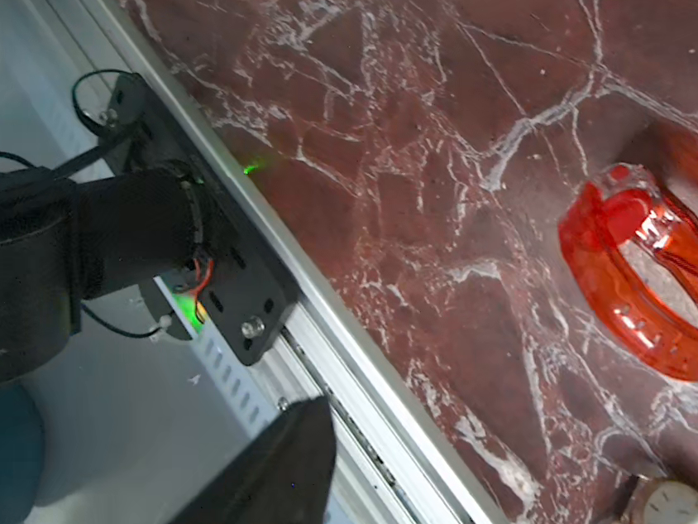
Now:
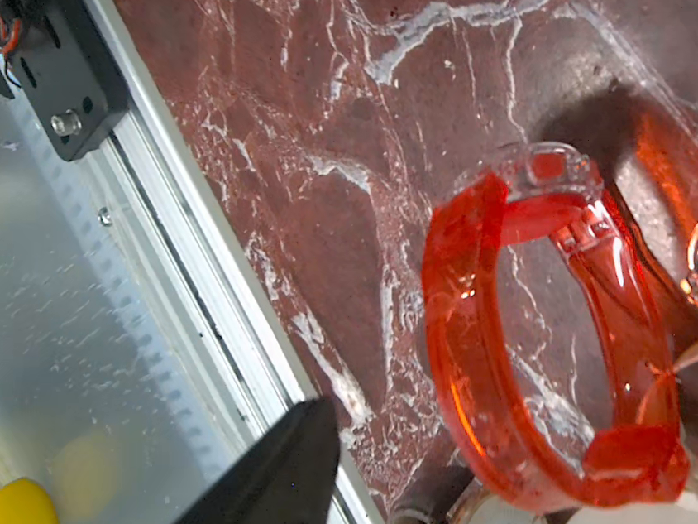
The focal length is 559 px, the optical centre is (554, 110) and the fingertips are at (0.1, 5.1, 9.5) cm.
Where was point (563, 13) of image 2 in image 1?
[601, 93]
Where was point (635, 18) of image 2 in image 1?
[644, 78]
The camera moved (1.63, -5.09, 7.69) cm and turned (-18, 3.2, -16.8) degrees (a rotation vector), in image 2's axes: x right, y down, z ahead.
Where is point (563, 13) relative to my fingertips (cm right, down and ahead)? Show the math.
Match in image 1: (601, 93)
Lens distortion: small
Corrected for the turn = (601, 93) rotated by (18, -3.2, 16.8) degrees = (601, -77)
Disparity in y = -77 - 13 = -90 px
Pixels from centre = -77 - 110 = -187 px
Depth = (focal length · move down - pixels from centre · move ahead) / disparity = (559 · (-5.09) - (-187) · 7.69) / (-90) = (-2845.31 - (-1438.03)) / (-90) = -1407.28 / (-90) = 15.6 cm
Right of the camera ≈ 0.3 cm
Down from the camera ≈ -2.5 cm
From the fingertips = (right, down, depth) - fingertips = (0.3, -2.5, 15.6) - (0.1, 5.1, 9.5) = (0.2, -7.6, 6.1) cm
Would the fingertips close on that exact spot? no
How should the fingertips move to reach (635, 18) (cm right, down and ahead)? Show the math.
Match in image 1: (644, 78)
Lens distortion: small
Corrected for the turn = (644, 78) rotated by (18, -3.2, 16.8) degrees = (649, -79)
Disparity in y = -79 - 18 = -97 px
Pixels from centre = -79 - 110 = -189 px
Depth = (focal length · move down - pixels from centre · move ahead) / disparity = (559 · (-5.09) - (-189) · 7.69) / (-97) = (-2845.31 - (-1453.41)) / (-97) = -1391.9 / (-97) = 14.3 cm
Right of the camera ≈ 2.1 cm
Down from the camera ≈ -2.2 cm
From the fingertips = (right, down, depth) - fingertips = (2.1, -2.2, 14.3) - (0.1, 5.1, 9.5) = (2.0, -7.3, 4.8) cm
Would the fingertips close on that exact spot? no
